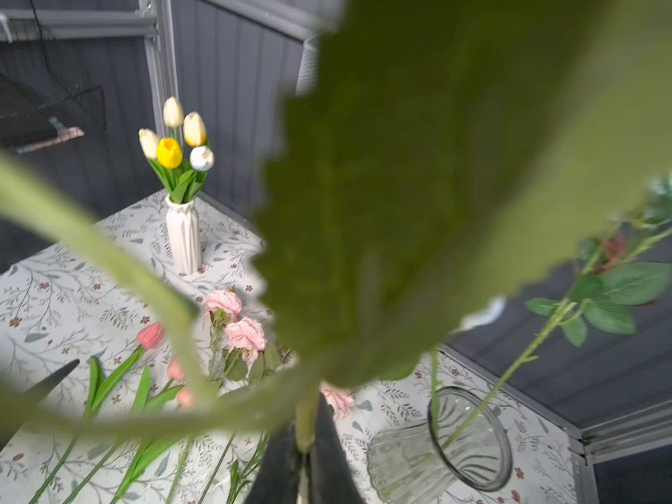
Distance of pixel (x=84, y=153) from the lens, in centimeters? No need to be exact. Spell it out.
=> fifty-six centimetres
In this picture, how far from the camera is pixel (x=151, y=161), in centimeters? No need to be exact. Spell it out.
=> forty-one centimetres
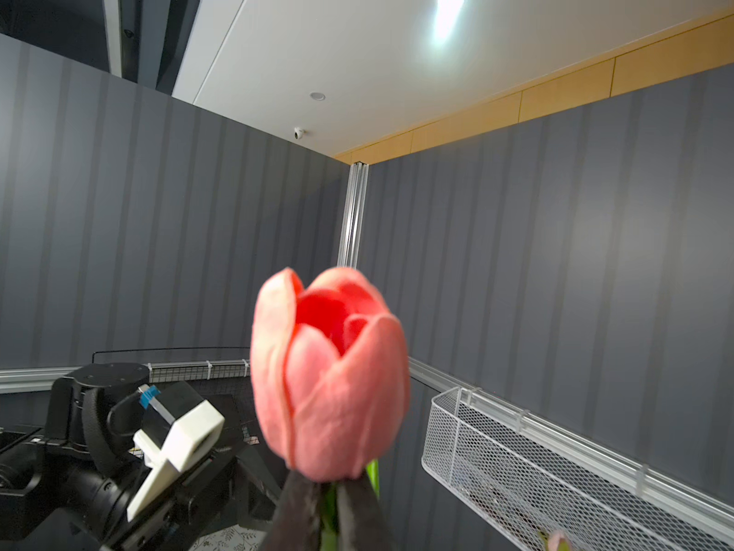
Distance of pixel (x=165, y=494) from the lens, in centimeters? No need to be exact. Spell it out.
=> twenty-one centimetres
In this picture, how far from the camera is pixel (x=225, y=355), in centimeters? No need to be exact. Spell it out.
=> seventy-three centimetres
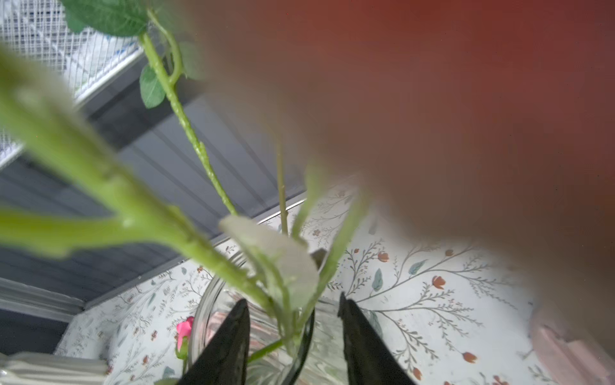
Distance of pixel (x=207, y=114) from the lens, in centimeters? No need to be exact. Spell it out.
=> thirty-six centimetres
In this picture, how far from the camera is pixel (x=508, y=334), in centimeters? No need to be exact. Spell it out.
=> twenty-three centimetres
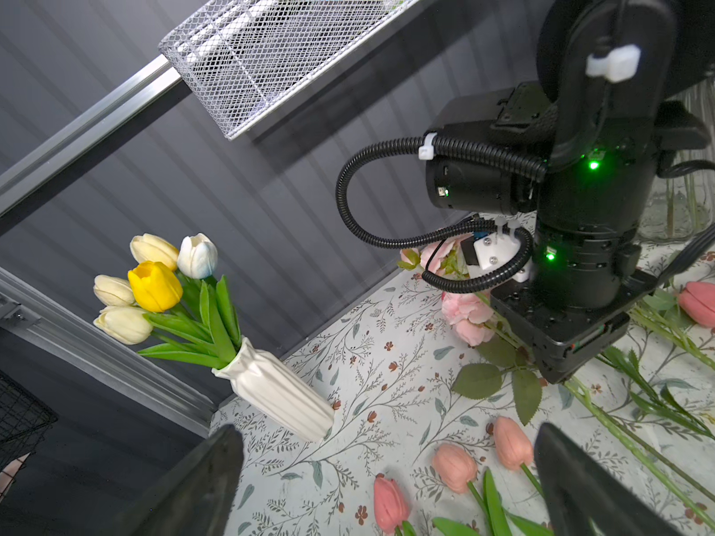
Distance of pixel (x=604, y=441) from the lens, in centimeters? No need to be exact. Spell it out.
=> twenty-six centimetres
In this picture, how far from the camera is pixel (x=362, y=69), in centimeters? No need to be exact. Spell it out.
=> forty-nine centimetres
